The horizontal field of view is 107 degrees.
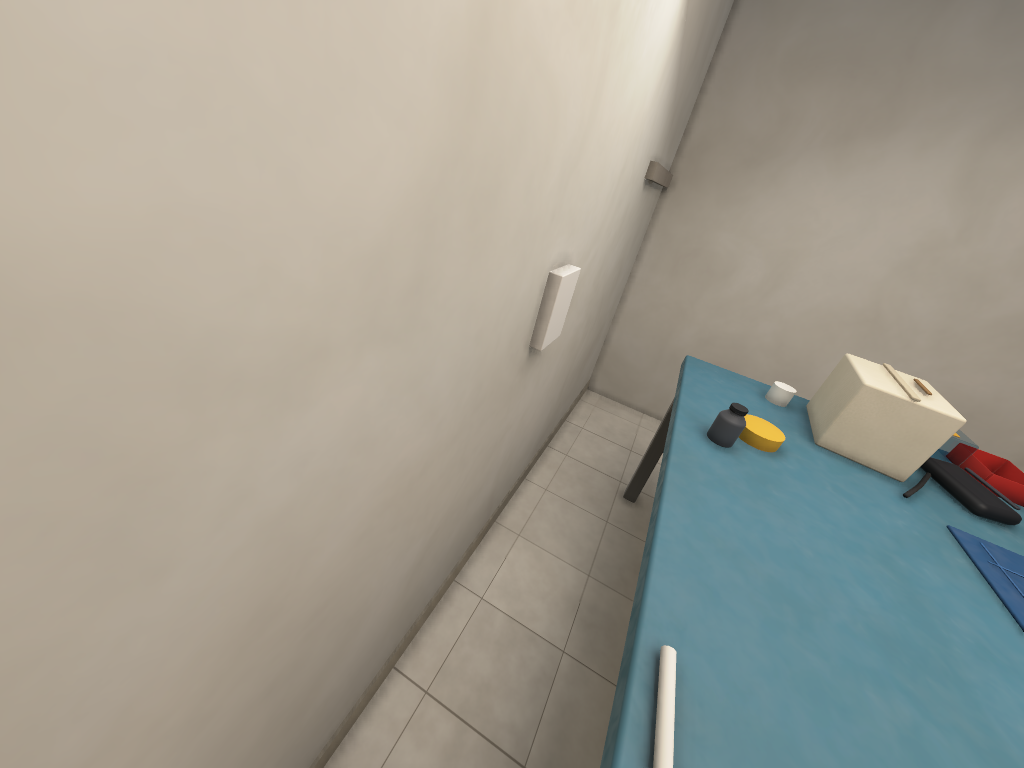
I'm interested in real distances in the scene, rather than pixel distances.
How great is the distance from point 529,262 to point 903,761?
886 millimetres

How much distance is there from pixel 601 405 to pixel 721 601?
1.950 m

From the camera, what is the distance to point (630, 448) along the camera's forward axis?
2177 mm

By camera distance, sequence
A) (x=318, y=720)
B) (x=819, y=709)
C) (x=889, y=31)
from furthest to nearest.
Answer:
(x=889, y=31) > (x=318, y=720) > (x=819, y=709)

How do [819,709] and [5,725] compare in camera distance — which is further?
[819,709]

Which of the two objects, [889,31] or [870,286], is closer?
[889,31]

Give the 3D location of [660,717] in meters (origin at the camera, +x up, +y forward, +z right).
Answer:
(-0.381, 0.431, 0.170)

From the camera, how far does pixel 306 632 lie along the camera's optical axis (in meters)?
0.562

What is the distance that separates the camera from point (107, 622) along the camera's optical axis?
0.288 meters

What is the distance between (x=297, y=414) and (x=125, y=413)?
0.136 meters

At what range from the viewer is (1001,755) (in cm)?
49.5

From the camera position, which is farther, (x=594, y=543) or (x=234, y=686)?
(x=594, y=543)

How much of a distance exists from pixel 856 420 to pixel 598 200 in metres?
0.932

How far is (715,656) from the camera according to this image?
0.522 m

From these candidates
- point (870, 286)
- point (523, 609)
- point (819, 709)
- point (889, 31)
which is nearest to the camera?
point (819, 709)

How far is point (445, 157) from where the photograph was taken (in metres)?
0.414

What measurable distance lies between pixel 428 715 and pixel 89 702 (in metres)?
0.915

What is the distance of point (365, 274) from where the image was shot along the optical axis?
379mm

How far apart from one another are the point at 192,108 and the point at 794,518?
108.2cm

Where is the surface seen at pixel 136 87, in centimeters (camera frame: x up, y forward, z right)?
(15.0, 19.1, -18.9)

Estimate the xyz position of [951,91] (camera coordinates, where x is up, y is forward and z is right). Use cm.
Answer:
(114.9, 148.4, 172.7)

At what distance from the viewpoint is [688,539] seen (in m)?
0.693

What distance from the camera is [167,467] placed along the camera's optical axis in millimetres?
281
